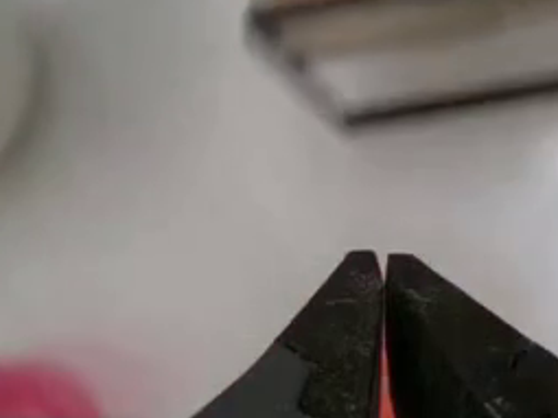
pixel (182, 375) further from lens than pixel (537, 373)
Yes
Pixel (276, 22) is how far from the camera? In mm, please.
246
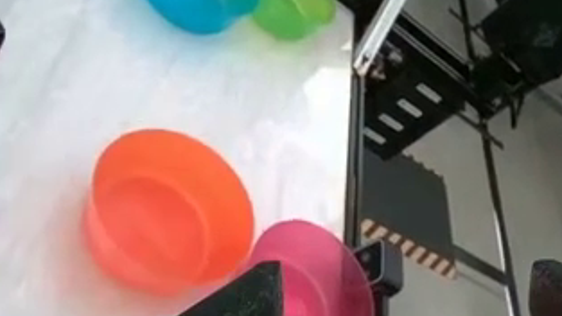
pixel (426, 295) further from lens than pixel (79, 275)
Yes
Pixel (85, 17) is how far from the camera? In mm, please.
511
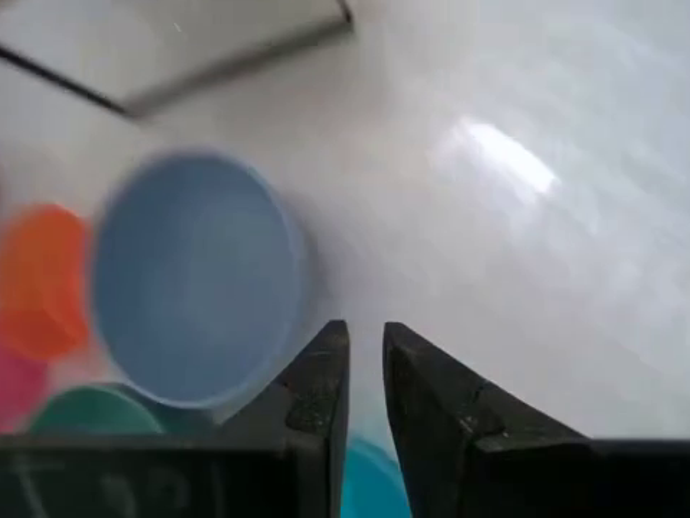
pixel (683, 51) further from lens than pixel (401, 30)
No
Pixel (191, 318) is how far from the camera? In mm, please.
319
